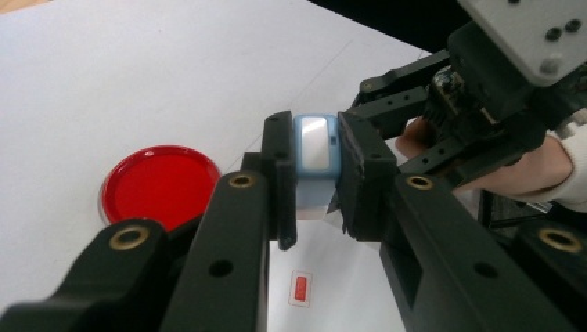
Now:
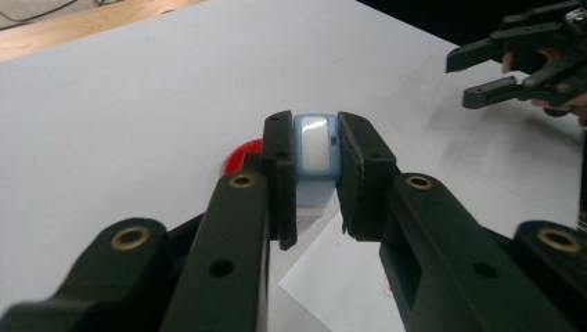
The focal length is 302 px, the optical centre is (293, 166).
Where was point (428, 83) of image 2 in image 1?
[345, 71]
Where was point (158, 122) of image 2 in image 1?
[27, 137]
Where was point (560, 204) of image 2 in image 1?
hidden
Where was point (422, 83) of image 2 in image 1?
[339, 71]
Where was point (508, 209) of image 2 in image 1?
hidden
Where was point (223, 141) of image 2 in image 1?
[111, 153]
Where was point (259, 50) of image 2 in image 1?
[161, 44]
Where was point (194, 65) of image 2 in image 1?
[79, 66]
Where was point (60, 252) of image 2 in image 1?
out of view
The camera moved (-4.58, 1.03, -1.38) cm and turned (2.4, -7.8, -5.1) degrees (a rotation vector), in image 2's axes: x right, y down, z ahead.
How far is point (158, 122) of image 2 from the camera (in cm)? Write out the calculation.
Match in image 1: (27, 137)
Lens distortion: small
With the camera's turn undone = (27, 137) rotated by (-2.4, 7.8, 5.1) degrees = (96, 133)
Disparity in x = 96 − 158 = -62 px
Pixels from centre = 96 − 293 = -197 px
Depth = (focal length × move right − pixels from centre × move ahead) / disparity = (302 × (-4.58) − (-197) × (-1.38)) / (-62) = (-1383.16 − 271.86) / (-62) = -1655.02 / (-62) = 26.7 cm
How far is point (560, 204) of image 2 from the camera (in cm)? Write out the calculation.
Match in image 1: hidden, so can't triangulate
Depth by eye ≈ 27.4 cm
